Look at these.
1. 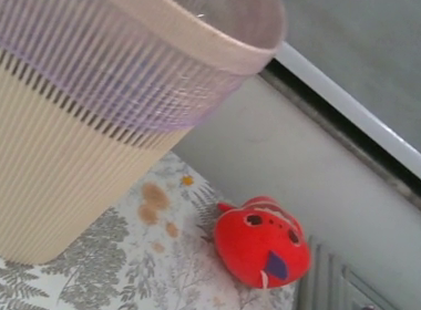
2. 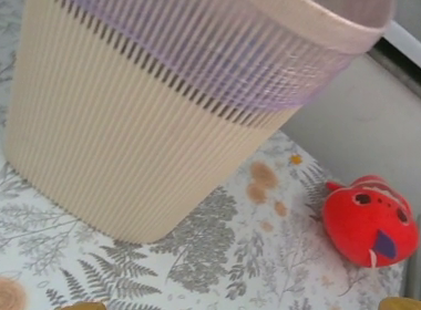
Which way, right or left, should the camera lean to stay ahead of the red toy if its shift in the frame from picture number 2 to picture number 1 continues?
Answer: left
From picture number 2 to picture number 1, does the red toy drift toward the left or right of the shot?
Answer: left
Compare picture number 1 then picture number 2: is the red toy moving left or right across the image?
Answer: right
